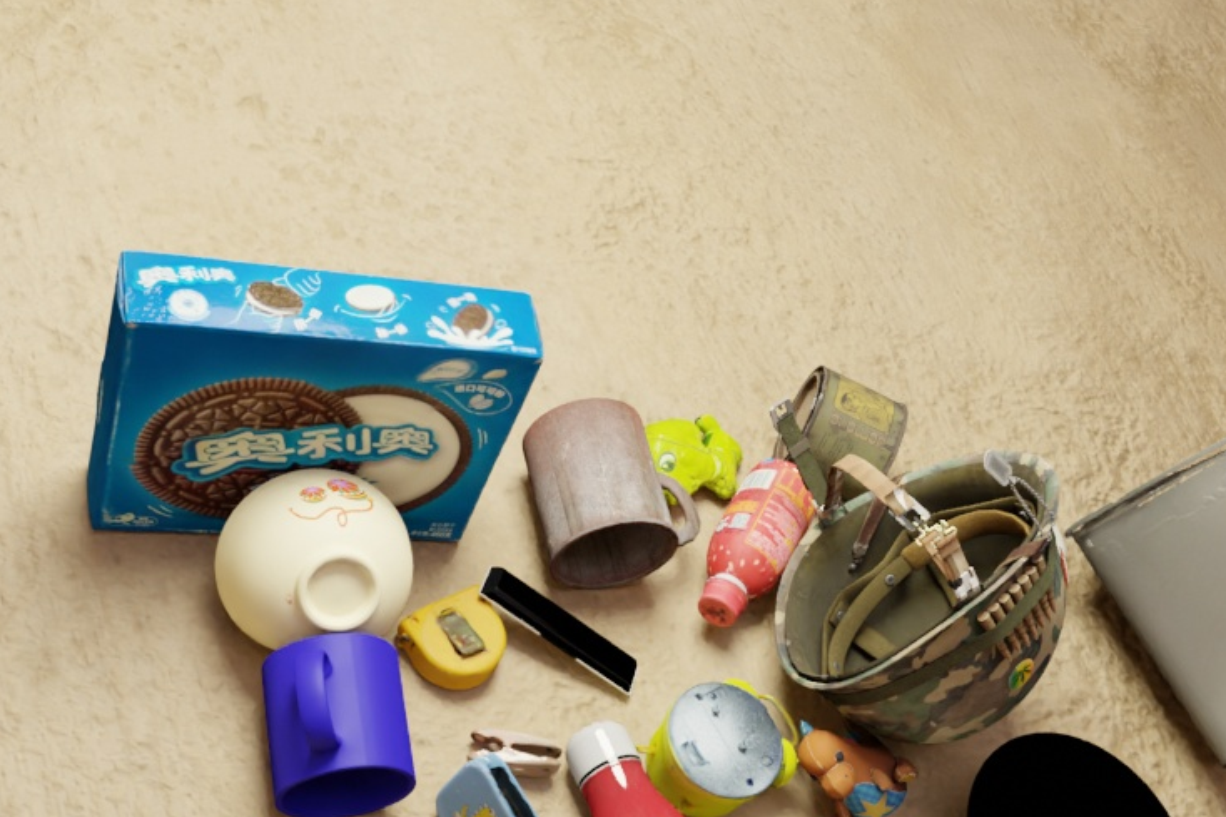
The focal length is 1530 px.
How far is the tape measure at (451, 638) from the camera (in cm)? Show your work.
Endpoints: (416, 671), (497, 611)
Physical span: about 6.5 cm
Apparent span = sqrt((497 - 416)^2 + (671 - 611)^2) = 101 px
Distance from the camera = focal length * physical span / apparent span = 1530 * 6.5 / 101 = 98.5 cm
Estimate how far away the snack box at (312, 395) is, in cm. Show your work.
Endpoints: (98, 386), (510, 433)
Physical span: about 25.1 cm
Apparent span = sqrt((510 - 98)^2 + (433 - 386)^2) = 415 px
Distance from the camera = focal length * physical span / apparent span = 1530 * 25.1 / 415 = 92.5 cm
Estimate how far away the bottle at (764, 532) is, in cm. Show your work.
Endpoints: (795, 463), (705, 622)
Physical span: about 13.2 cm
Apparent span = sqrt((795 - 705)^2 + (622 - 463)^2) = 183 px
Distance from the camera = focal length * physical span / apparent span = 1530 * 13.2 / 183 = 110.4 cm
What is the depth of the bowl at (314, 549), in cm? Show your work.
Endpoints: (213, 559), (414, 559)
Physical span: about 11.9 cm
Apparent span = 414 - 213 = 201 px
Distance from the camera = focal length * physical span / apparent span = 1530 * 11.9 / 201 = 90.6 cm
